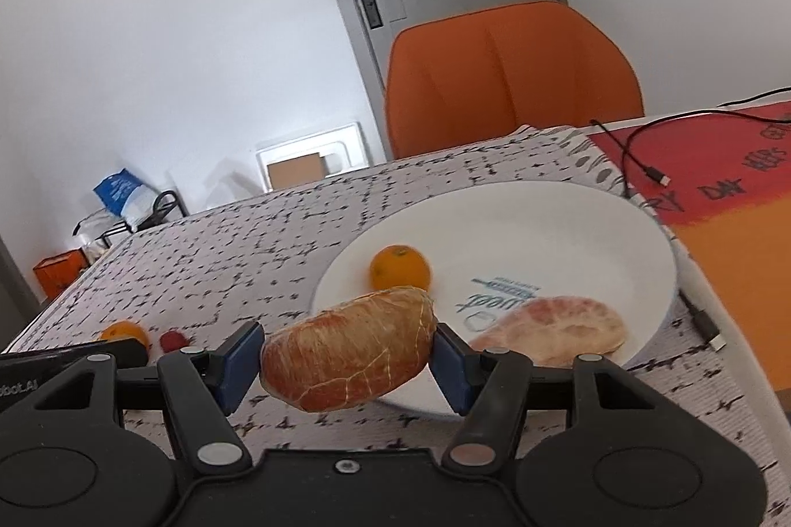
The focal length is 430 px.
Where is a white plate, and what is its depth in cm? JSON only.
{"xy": [595, 222], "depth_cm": 24.5}
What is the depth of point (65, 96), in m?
1.811
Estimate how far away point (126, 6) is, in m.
1.587
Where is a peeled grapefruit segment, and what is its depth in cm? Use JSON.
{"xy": [350, 358], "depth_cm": 11.3}
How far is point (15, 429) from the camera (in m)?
0.049
